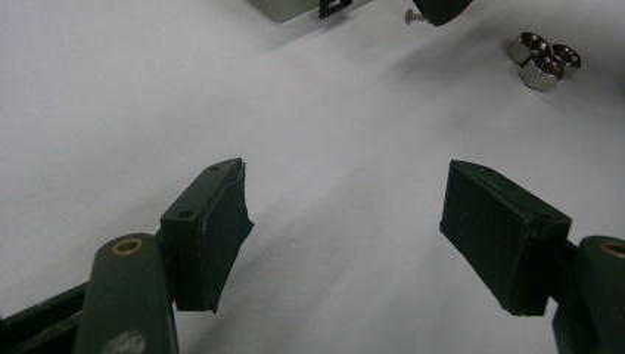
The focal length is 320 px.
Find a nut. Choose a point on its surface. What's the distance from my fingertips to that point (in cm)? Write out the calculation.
Where the fingertips would meet: at (341, 182), depth: about 11.2 cm
Nut: at (529, 46), depth: about 20.6 cm
Ahead = object depth - fingertip depth = 20.6 - 11.2 = 9.4 cm
Right of the fingertips: about 13.1 cm
Down from the fingertips: about -8.7 cm
Total distance = sqrt(ahead^2 + right^2 + down^2) = sqrt(9.4^2 + 13.1^2 + (-8.7)^2) = 18.3 cm
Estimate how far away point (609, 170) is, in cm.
17.9
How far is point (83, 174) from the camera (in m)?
0.12
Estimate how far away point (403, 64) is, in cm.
19.0
